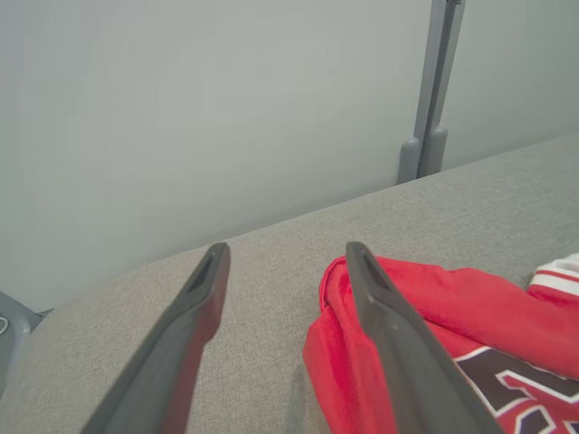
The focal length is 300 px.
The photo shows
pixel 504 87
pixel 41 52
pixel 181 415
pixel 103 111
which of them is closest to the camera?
pixel 181 415

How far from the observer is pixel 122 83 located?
0.415 meters

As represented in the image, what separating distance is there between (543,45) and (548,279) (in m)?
0.574

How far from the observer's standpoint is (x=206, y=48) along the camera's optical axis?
411mm

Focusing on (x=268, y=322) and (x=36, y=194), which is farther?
(x=36, y=194)

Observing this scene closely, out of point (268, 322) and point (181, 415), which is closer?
point (181, 415)

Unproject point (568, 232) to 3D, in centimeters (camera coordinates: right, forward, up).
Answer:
(25.4, 26.1, -1.5)

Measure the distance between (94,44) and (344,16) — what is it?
1.128ft

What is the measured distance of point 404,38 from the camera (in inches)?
18.37

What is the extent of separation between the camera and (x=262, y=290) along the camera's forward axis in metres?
0.287

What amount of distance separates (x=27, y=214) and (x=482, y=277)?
0.672 meters

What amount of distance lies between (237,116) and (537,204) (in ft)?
1.374

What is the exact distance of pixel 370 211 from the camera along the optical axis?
1.116 ft

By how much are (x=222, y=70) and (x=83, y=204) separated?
34.1 cm

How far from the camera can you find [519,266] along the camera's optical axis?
0.246 m

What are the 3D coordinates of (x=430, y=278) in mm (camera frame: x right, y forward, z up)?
(103, 216, -45)

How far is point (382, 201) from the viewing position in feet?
1.158

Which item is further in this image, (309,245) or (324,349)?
(309,245)

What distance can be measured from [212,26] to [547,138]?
0.824 metres

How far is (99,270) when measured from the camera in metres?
0.646

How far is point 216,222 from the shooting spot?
0.633 metres

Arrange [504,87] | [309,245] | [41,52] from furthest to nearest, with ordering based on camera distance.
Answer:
1. [504,87]
2. [41,52]
3. [309,245]

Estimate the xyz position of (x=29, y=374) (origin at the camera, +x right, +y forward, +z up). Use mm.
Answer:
(-249, 280, -151)
